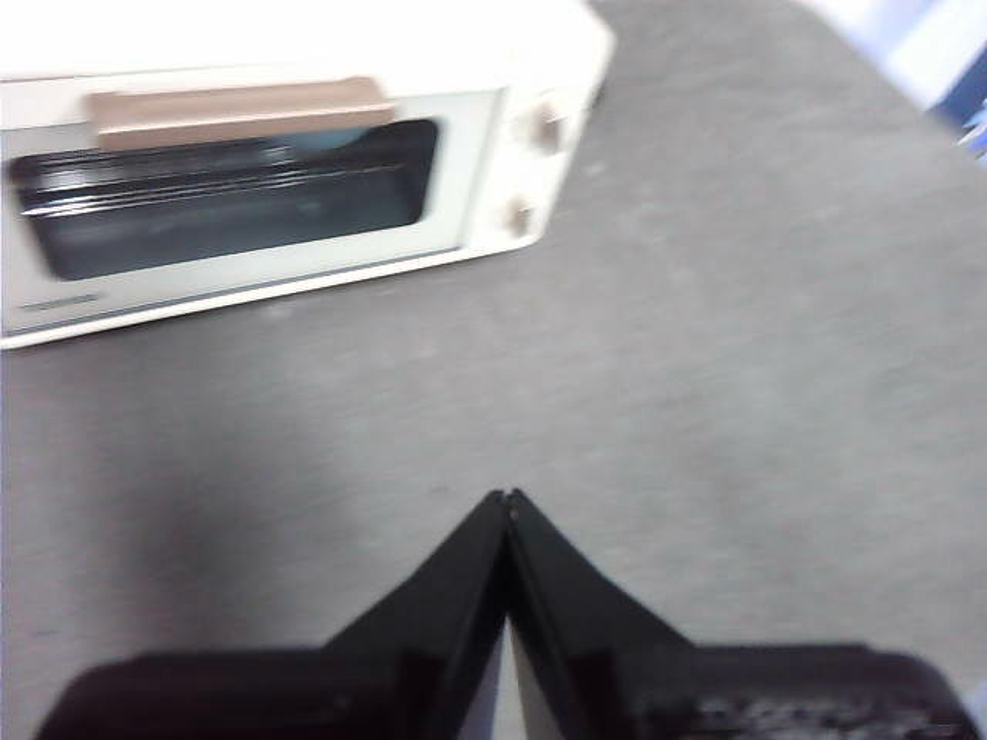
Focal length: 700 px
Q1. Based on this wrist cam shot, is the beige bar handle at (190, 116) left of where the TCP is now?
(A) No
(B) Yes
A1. B

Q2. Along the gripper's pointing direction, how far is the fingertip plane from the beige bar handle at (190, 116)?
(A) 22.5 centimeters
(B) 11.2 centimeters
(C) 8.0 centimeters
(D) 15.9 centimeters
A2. A

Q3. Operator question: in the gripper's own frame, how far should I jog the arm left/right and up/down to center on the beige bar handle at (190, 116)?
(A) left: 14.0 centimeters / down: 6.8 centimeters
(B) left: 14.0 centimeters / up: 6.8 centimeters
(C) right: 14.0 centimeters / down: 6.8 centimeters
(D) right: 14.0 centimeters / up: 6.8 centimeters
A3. B

